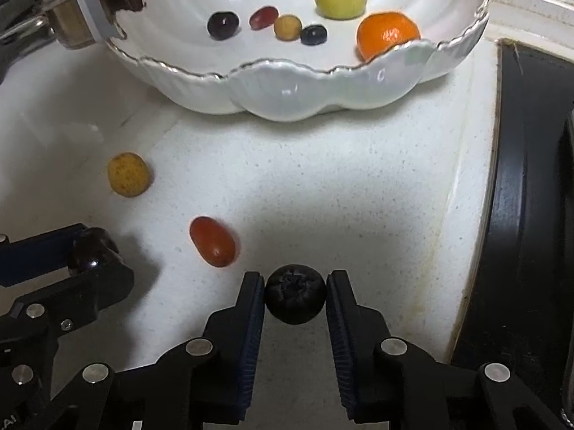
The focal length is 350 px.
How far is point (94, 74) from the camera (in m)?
0.32
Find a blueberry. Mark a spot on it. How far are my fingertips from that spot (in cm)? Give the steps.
Where the fingertips would meet: pixel (297, 282), depth ≈ 12.9 cm
Blueberry: pixel (294, 289), depth ≈ 11.8 cm
Ahead = object depth - fingertip depth = 11.8 - 12.9 = -1.1 cm
Right of the fingertips ≈ -0.1 cm
Down from the fingertips ≈ -0.1 cm
Total distance = √(ahead² + right² + down²) = √((-1.1)² + (-0.1)² + (-0.1)²) = 1.1 cm
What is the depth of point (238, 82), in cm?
14.7
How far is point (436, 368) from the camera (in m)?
0.07
